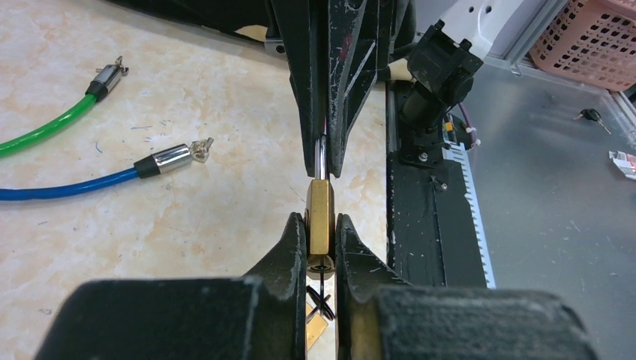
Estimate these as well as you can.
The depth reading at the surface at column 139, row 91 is 45.1 cm.
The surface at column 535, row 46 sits 74.4 cm from the camera.
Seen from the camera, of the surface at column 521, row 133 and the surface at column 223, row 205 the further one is the surface at column 521, row 133.
